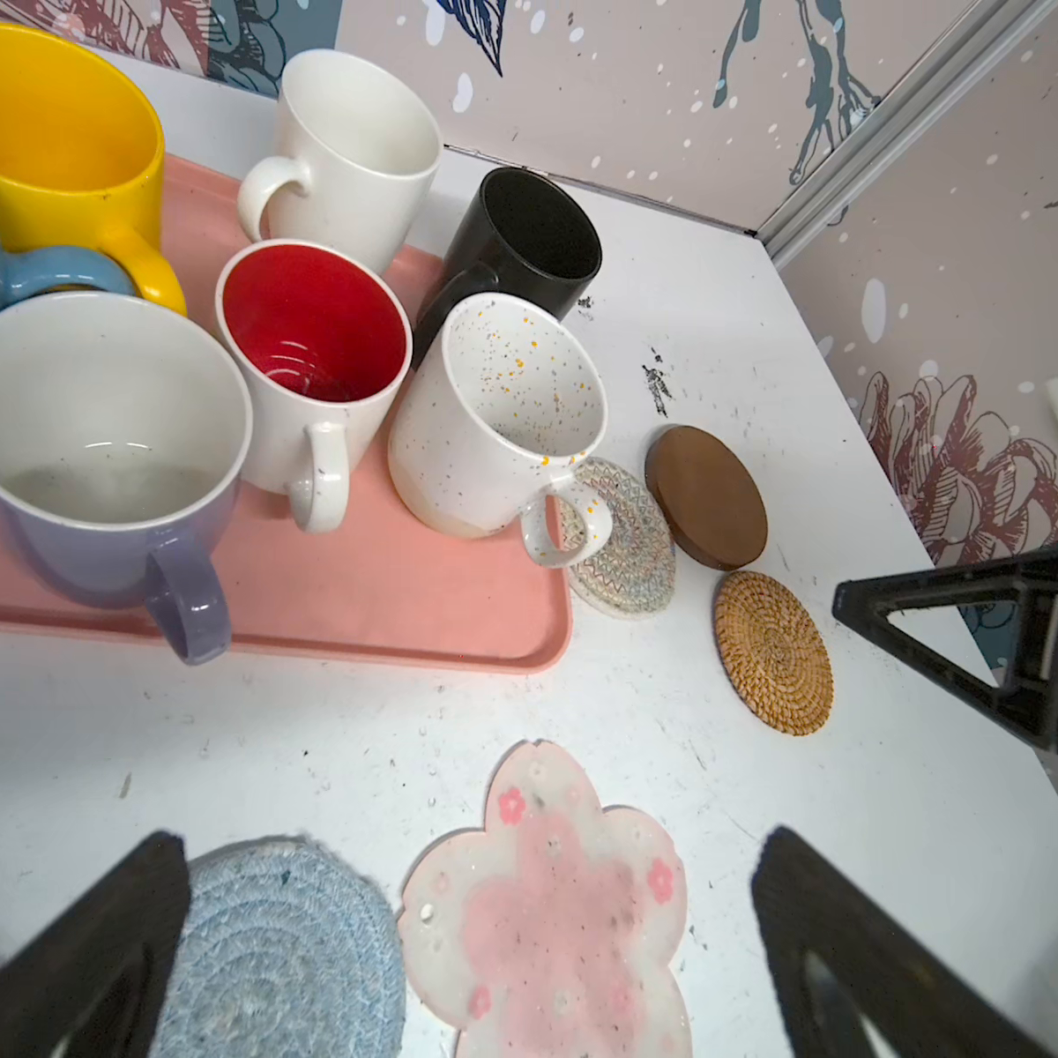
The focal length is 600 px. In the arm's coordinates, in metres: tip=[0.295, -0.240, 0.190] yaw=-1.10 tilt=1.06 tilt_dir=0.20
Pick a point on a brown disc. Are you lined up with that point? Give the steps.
Brown disc: at (773, 651)
Where the gripper would land if lowered vertically: (265, 881)
Offset right in the picture ≈ 0.319 m
Offset up in the picture ≈ 0.128 m
Picture right, in the arm's axes = (cos(yaw), sin(yaw)) = (cos(-1.10), sin(-1.10)) = (0.454, -0.891)
Picture up, in the arm's axes = (-sin(yaw), cos(yaw)) = (0.891, 0.454)
Move = offset right × picture right + offset up × picture up = 0.319 × (0.454, -0.891) + 0.128 × (0.891, 0.454) = (0.259, -0.226) m
Goal = tip + move = (0.295, -0.240) + (0.259, -0.226) = (0.554, -0.466) m
Length of the move = √(0.259² + (-0.226)²) = 0.344 m
Lined up (within 0.02 m)? 0.344 ≥ 0.02, so no
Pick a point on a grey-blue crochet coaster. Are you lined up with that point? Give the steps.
Grey-blue crochet coaster: at (286, 975)
Where the gripper would land if lowered vertically: (265, 881)
Offset right in the picture ≈ 0.012 m
Offset up in the picture ≈ -0.029 m
Picture right, in the arm's axes = (cos(yaw), sin(yaw)) = (cos(-1.10), sin(-1.10)) = (0.454, -0.891)
Picture up, in the arm's axes = (-sin(yaw), cos(yaw)) = (0.891, 0.454)
Move = offset right × picture right + offset up × picture up = 0.012 × (0.454, -0.891) + (-0.029) × (0.891, 0.454) = (-0.020, -0.024) m
Goal = tip + move = (0.295, -0.240) + (-0.020, -0.024) = (0.275, -0.264) m
Length of the move = √((-0.020)² + (-0.024)²) = 0.031 m
Lined up (within 0.02 m)? 0.031 ≥ 0.02, so no
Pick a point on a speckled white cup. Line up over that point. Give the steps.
Speckled white cup: at (502, 406)
Where the gripper would land if lowered vertically: (265, 881)
Offset right in the picture ≈ 0.091 m
Offset up in the picture ≈ 0.222 m
Picture right, in the arm's axes = (cos(yaw), sin(yaw)) = (cos(-1.10), sin(-1.10)) = (0.454, -0.891)
Picture up, in the arm's axes = (-sin(yaw), cos(yaw)) = (0.891, 0.454)
Move = offset right × picture right + offset up × picture up = 0.091 × (0.454, -0.891) + 0.222 × (0.891, 0.454) = (0.239, 0.020) m
Goal = tip + move = (0.295, -0.240) + (0.239, 0.020) = (0.534, -0.220) m
Length of the move = √(0.239² + 0.020²) = 0.240 m
Already lined up (within 0.02 m)? 0.240 ≥ 0.02, so no
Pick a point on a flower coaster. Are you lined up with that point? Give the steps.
Flower coaster: at (544, 905)
Where the gripper would land if lowered vertically: (265, 881)
Offset right in the picture ≈ 0.128 m
Offset up in the picture ≈ -0.009 m
Picture right, in the arm's axes = (cos(yaw), sin(yaw)) = (cos(-1.10), sin(-1.10)) = (0.454, -0.891)
Picture up, in the arm's axes = (-sin(yaw), cos(yaw)) = (0.891, 0.454)
Move = offset right × picture right + offset up × picture up = 0.128 × (0.454, -0.891) + (-0.009) × (0.891, 0.454) = (0.050, -0.118) m
Goal = tip + move = (0.295, -0.240) + (0.050, -0.118) = (0.345, -0.358) m
Length of the move = √(0.050² + (-0.118)²) = 0.128 m
Lined up (within 0.02 m)? 0.128 ≥ 0.02, so no
